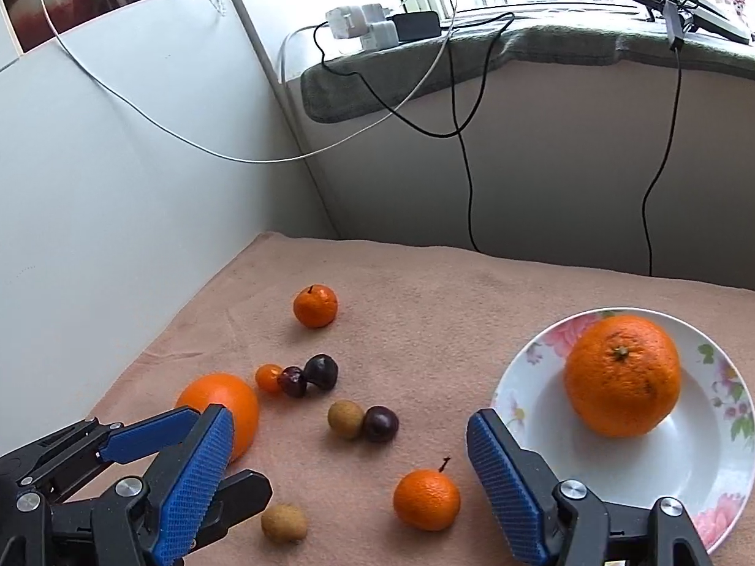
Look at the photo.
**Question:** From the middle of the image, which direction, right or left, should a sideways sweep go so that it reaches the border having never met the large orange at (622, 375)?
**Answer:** left

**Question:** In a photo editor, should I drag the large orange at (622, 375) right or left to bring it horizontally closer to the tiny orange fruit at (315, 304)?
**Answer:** left

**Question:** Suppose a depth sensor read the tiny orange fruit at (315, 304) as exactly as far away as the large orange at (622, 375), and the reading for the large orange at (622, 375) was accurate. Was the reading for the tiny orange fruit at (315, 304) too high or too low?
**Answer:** too low

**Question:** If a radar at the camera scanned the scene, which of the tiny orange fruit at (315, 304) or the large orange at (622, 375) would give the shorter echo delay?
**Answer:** the large orange

